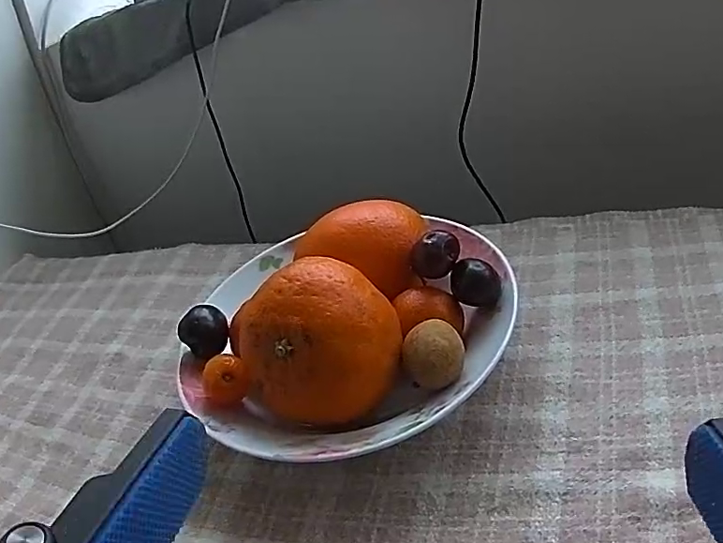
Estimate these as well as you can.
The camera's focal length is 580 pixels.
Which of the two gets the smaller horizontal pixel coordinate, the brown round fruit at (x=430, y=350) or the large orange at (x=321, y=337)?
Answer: the large orange
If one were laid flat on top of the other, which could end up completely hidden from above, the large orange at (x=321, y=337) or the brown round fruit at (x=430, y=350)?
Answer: the brown round fruit
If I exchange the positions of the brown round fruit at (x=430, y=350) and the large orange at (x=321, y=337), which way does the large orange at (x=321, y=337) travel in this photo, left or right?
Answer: right
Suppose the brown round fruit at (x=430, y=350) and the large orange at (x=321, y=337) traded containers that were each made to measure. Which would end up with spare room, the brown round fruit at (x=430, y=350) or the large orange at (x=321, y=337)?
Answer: the brown round fruit
